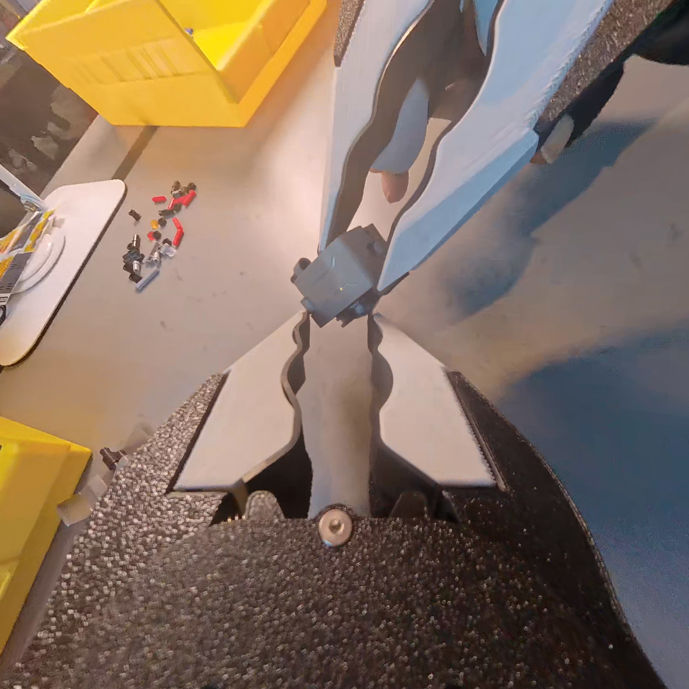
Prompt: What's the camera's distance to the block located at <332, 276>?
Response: roughly 12.0 cm

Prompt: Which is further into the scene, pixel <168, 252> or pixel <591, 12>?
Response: pixel <168, 252>

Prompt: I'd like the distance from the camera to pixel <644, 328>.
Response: roughly 12.8 cm

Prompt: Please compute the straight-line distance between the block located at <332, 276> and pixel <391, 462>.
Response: roughly 7.8 cm

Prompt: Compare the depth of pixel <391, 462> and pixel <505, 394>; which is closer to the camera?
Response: pixel <391, 462>

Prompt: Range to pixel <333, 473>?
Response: roughly 14.9 cm

